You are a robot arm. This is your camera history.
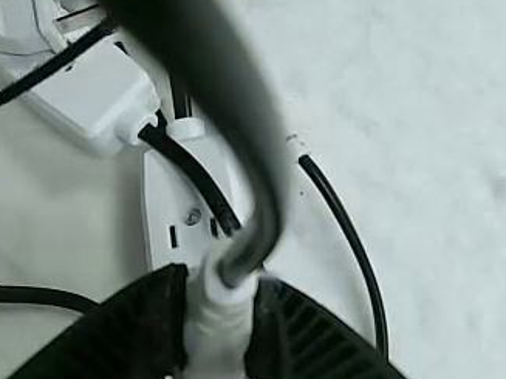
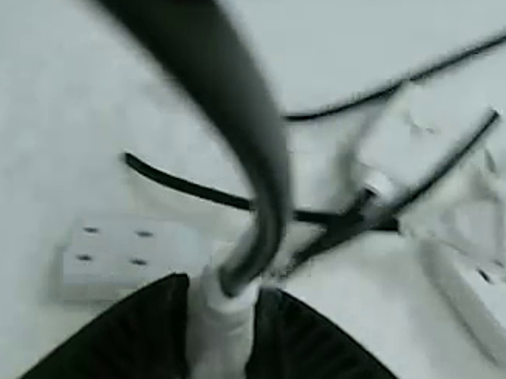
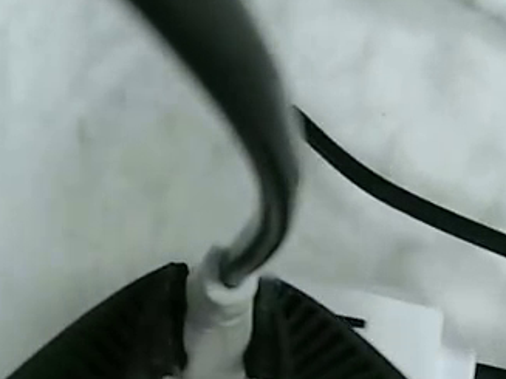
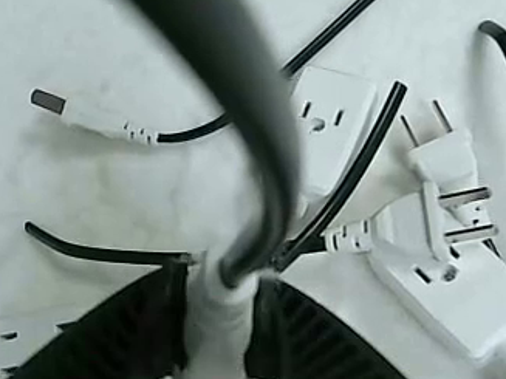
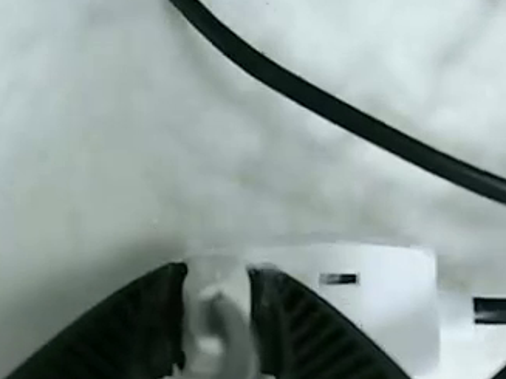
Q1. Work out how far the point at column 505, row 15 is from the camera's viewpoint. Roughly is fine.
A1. About 153 mm

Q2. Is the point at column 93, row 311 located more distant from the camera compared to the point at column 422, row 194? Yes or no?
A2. No

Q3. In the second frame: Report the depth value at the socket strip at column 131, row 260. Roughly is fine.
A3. About 283 mm

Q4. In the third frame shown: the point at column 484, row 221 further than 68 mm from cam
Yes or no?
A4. Yes

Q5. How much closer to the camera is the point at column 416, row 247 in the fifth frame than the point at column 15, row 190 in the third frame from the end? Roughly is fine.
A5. 47 mm

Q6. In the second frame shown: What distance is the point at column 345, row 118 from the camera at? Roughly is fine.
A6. About 313 mm

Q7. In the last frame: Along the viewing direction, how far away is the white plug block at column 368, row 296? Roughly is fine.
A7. About 137 mm

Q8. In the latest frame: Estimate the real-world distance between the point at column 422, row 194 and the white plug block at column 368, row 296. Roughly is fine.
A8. About 26 mm

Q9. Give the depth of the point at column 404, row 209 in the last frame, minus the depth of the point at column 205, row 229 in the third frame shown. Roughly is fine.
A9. -29 mm

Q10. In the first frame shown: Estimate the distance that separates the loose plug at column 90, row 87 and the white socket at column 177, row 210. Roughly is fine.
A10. About 46 mm

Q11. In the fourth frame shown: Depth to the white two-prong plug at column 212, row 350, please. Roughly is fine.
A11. About 126 mm

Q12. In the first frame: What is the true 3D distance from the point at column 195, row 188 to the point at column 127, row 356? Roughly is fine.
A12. About 97 mm

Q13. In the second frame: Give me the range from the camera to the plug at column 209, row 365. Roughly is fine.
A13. About 127 mm

